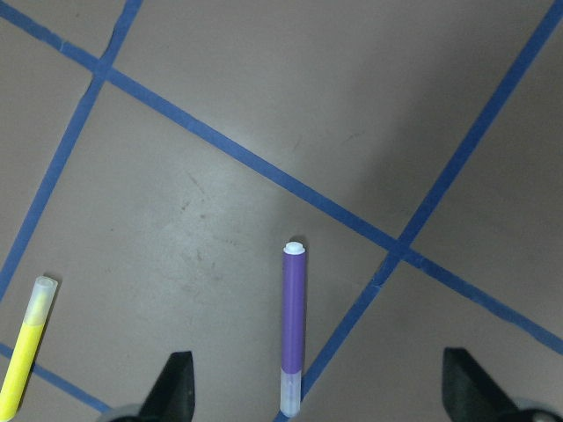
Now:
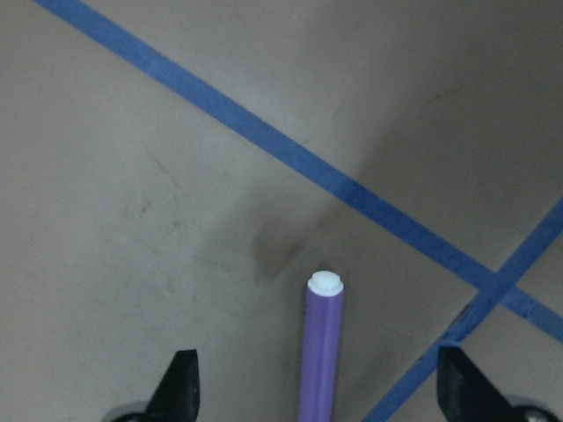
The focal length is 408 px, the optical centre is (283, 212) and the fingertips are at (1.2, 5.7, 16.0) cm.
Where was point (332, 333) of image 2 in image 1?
[296, 279]
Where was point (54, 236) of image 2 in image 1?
[126, 226]
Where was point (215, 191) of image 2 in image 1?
[226, 195]
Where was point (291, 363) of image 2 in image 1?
[276, 305]
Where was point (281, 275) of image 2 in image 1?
[268, 246]
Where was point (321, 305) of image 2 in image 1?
[291, 260]
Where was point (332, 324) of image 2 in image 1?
[298, 273]
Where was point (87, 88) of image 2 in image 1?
[152, 139]
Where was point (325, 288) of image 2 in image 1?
[292, 250]
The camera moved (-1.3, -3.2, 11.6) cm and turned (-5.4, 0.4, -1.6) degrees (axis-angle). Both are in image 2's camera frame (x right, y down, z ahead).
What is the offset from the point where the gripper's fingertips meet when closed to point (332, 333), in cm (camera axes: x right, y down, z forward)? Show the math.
In image 1: (296, 279)
Lens distortion: small
Without the rotation = (296, 279) rotated by (5.4, -0.4, 1.6) degrees = (292, 240)
Parallax in y = 240 - 333 = -93 px
Pixels from centre = 240 - 212 = 28 px
Depth = (focal length * move down - pixels from centre * move ahead) / parallax = (408 * (-3.2) - 28 * 11.6) / (-93) = (-1305.6 - 324.8) / (-93) = -1630.4 / (-93) = 17.5 cm
Right of the camera = (x - centre x) * depth / focal length = (332 - 283) * 17.5 / 408 = 2.1 cm
Down from the camera = (y - centre y) * depth / focal length = (333 - 212) * 17.5 / 408 = 5.2 cm
Offset = (right, down, depth) - fingertips = (2.1, 5.2, 17.5) - (1.2, 5.7, 16.0) = (0.9, -0.5, 1.5) cm
Between the fingers? no
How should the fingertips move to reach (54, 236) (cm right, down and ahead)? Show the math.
In image 1: (126, 226)
Lens distortion: small
Without the rotation = (126, 226) rotated by (5.4, -0.4, 1.6) degrees = (123, 183)
Parallax in x = 123 - 54 = 69 px
Pixels from centre = 123 - 283 = -160 px
Depth = (focal length * move right - pixels from centre * move ahead) / parallax = (408 * (-1.3) - (-160) * 11.6) / 69 = (-530.4 - (-1856)) / 69 = 1325.6 / 69 = 19.2 cm
Right of the camera = (x - centre x) * depth / focal length = (54 - 283) * 19.2 / 408 = -10.8 cm
Down from the camera = (y - centre y) * depth / focal length = (236 - 212) * 19.2 / 408 = 1.1 cm
Offset = (right, down, depth) - fingertips = (-10.8, 1.1, 19.2) - (1.2, 5.7, 16.0) = (-12.0, -4.6, 3.2) cm
Between the fingers? no
